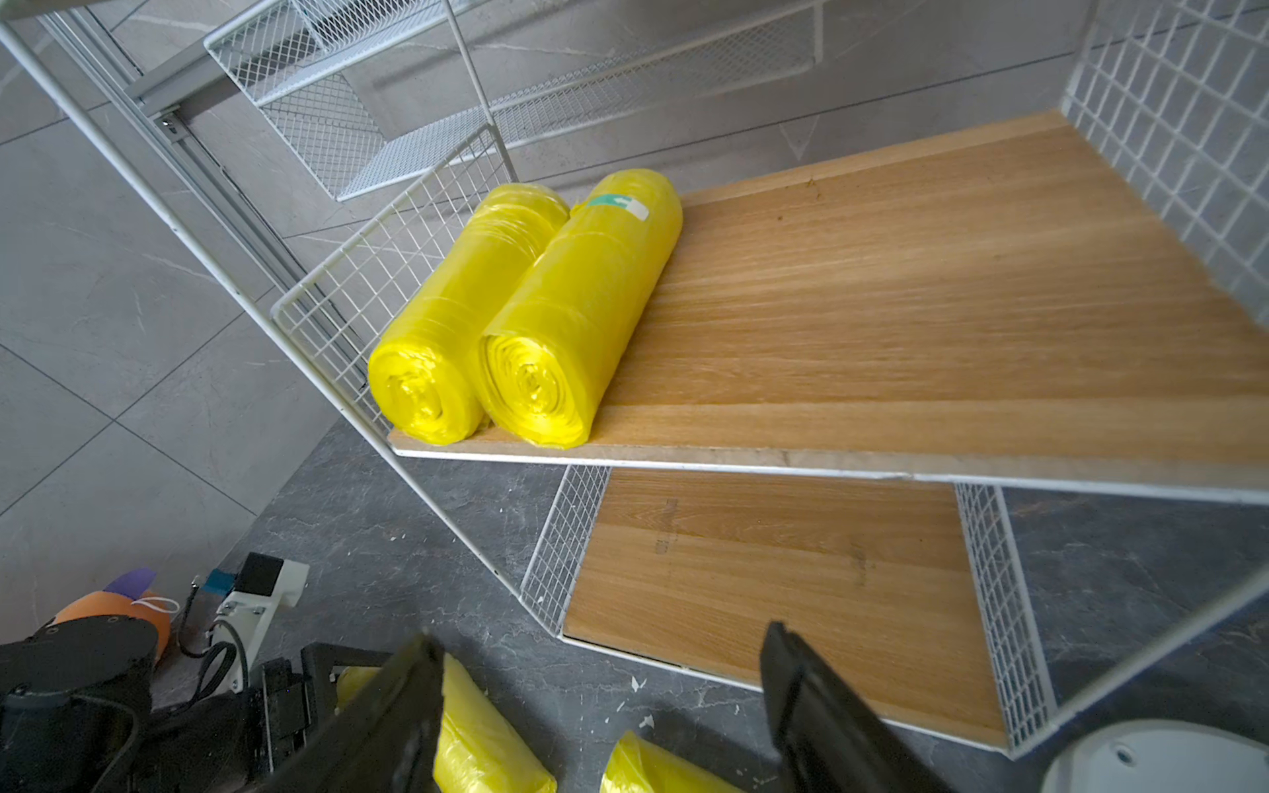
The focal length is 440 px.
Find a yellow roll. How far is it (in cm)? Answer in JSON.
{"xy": [557, 337], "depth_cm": 14.4}
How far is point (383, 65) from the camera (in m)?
0.44
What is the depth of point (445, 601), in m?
0.43
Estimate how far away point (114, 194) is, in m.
0.55
